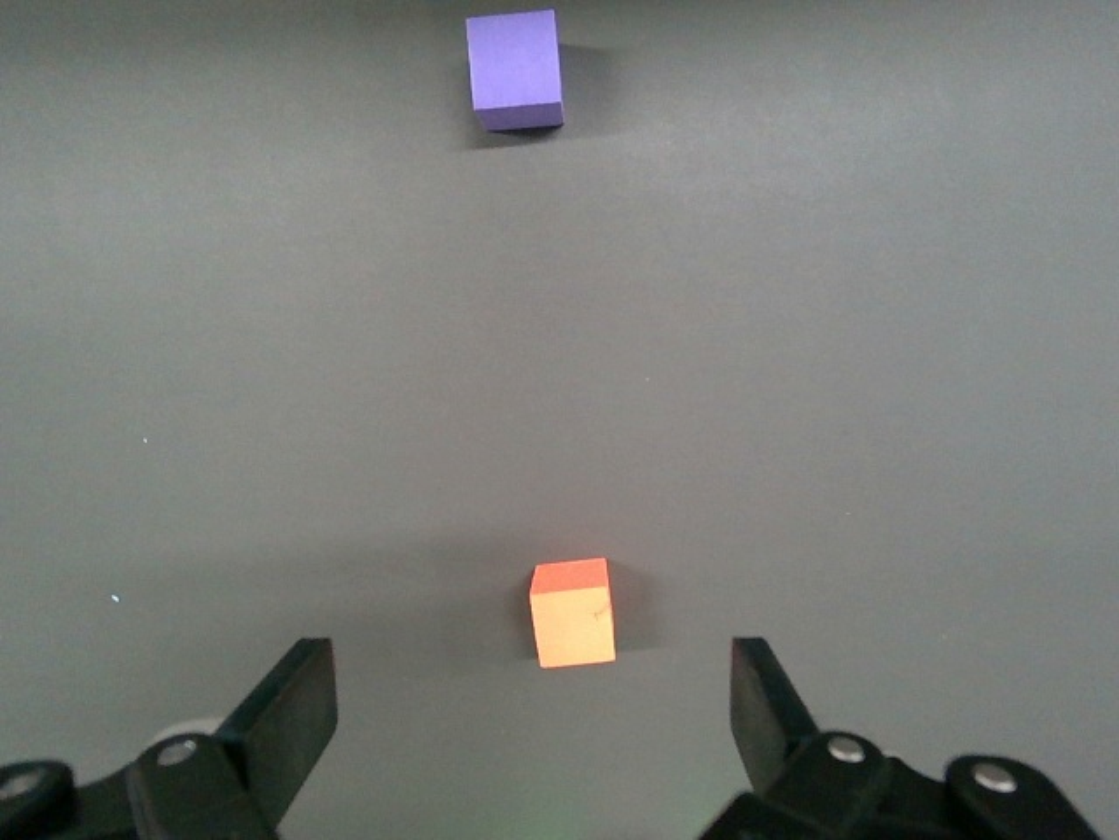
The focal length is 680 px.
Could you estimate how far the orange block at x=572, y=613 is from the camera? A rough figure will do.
21 inches
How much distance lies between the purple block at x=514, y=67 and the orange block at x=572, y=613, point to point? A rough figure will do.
16 inches
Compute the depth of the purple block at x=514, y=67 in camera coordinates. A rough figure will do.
18 inches
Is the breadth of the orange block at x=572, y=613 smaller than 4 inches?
yes
